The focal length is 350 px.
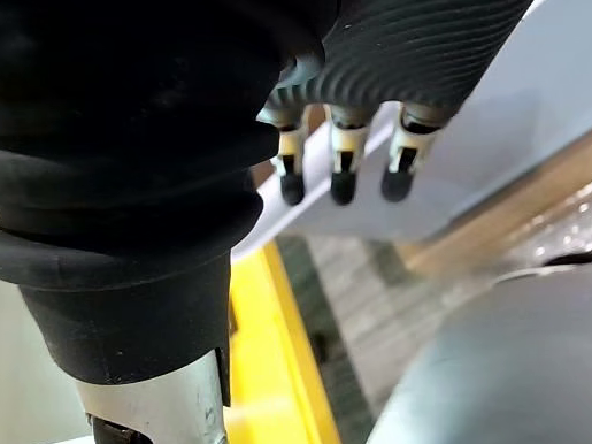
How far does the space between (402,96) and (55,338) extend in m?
0.11

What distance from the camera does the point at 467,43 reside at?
3.27 inches

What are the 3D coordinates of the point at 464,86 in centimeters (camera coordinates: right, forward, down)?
(4.8, 10.0, -3.8)

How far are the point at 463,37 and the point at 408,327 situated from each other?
0.59 m

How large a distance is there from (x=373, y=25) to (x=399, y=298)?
23.41 inches

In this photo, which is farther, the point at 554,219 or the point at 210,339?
the point at 554,219

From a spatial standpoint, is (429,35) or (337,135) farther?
(337,135)

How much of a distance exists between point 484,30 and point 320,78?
39 mm

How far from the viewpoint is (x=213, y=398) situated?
8.5cm

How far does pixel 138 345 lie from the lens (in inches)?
2.75

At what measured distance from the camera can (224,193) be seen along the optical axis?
0.07 meters

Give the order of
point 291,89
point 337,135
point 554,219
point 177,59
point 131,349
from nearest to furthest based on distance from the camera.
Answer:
1. point 177,59
2. point 131,349
3. point 291,89
4. point 337,135
5. point 554,219

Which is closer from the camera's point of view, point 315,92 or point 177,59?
point 177,59

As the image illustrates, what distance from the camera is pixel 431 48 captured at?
84 millimetres

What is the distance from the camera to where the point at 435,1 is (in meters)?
0.07

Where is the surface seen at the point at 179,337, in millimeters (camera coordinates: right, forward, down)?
(-25, 72, 25)

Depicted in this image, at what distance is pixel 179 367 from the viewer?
0.247ft

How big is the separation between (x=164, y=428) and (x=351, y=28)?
99mm

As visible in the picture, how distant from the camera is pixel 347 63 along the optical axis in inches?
3.50

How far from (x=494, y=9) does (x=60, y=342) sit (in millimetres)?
113

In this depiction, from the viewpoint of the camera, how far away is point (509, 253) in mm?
513

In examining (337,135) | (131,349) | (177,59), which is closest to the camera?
(177,59)

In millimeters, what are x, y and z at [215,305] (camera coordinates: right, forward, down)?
(-18, 77, 19)
